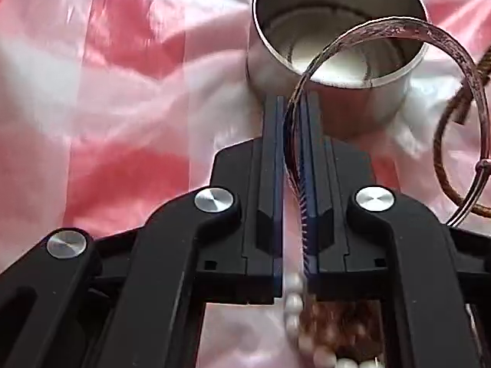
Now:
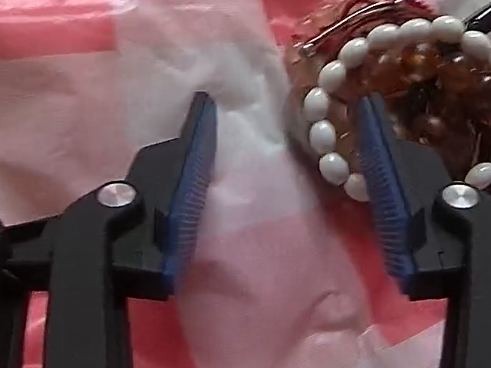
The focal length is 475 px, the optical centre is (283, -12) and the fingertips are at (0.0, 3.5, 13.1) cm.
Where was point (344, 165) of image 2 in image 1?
[333, 359]
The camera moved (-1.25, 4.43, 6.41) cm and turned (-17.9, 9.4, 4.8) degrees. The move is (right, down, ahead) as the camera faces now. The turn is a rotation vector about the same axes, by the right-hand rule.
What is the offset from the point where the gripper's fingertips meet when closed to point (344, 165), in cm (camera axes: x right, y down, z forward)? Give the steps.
Match in image 1: (333, 359)
Lens distortion: too large to triangulate
Depth ≈ 12.6 cm
Right of the camera ≈ 1.7 cm
Down from the camera ≈ 5.0 cm
Offset = (right, down, depth) - fingertips = (1.7, 5.0, 12.6) - (0.0, 3.5, 13.1) = (1.7, 1.5, -0.5) cm
Between the fingers? maybe
